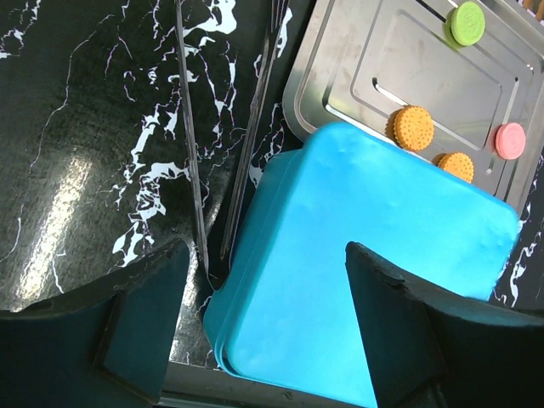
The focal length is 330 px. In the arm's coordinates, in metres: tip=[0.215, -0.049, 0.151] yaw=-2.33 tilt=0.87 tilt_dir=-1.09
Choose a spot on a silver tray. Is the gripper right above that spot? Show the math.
Silver tray: pixel (375, 57)
Going straight down, the gripper lands at: (209, 219)
Offset right in the image: about 0.164 m
Offset up in the image: about 0.160 m
Image right, in the arm's axes = (cos(yaw), sin(yaw)) = (cos(-2.33), sin(-2.33)) = (-0.688, -0.725)
Image up, in the arm's axes = (-sin(yaw), cos(yaw)) = (0.725, -0.688)
Move = offset right * image right + offset up * image up = 0.164 * (-0.688, -0.725) + 0.160 * (0.725, -0.688) = (0.003, -0.229) m
Goal = tip + move = (0.215, -0.049) + (0.003, -0.229) = (0.218, -0.278) m
Distance to move = sqrt(0.003^2 + (-0.229)^2) = 0.229 m
Lined up (within 0.02 m)? 0.229 >= 0.02, so no
